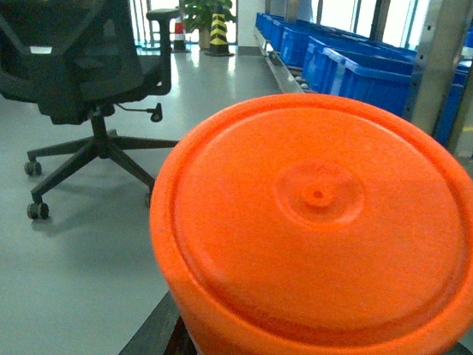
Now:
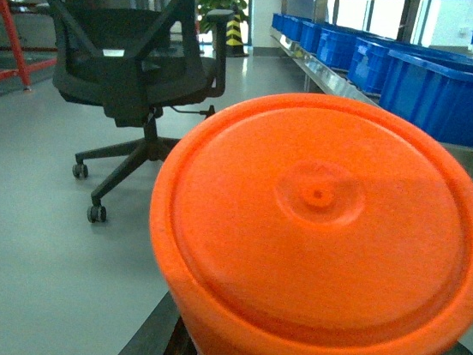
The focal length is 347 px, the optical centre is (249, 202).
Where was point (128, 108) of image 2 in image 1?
[62, 106]
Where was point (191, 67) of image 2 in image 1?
[126, 65]
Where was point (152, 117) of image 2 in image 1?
[97, 115]
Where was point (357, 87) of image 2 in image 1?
[308, 85]
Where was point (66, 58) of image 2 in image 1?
[0, 55]
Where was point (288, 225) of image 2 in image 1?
moved
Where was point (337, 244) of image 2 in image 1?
moved
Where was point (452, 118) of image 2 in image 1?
hidden
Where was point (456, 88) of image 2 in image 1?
[366, 86]
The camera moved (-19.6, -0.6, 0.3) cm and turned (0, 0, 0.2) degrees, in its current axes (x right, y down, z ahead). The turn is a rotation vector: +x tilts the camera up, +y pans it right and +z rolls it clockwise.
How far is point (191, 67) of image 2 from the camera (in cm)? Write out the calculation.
Match in image 1: (126, 65)
Lens distortion: small
Corrected for the turn = (126, 65) rotated by (0, 0, -0.2) degrees = (126, 65)
Parallax in x = 126 - 191 = -65 px
Pixels from centre = 126 - 249 = -123 px
Depth = (focal length * move right - pixels from centre * move ahead) / parallax = (347 * (-19.6) - (-123) * 0.3) / (-65) = (-6801.2 - (-36.9)) / (-65) = -6764.3 / (-65) = 104.1 cm
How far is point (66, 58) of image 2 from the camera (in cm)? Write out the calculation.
Match in image 1: (0, 55)
Lens distortion: small
Corrected for the turn = (0, 55) rotated by (0, 0, -0.2) degrees = (-1, 56)
Parallax in x = -1 - 66 = -67 px
Pixels from centre = -1 - 249 = -250 px
Depth = (focal length * move right - pixels from centre * move ahead) / parallax = (347 * (-19.6) - (-250) * 0.3) / (-67) = (-6801.2 - (-75)) / (-67) = -6726.2 / (-67) = 100.4 cm
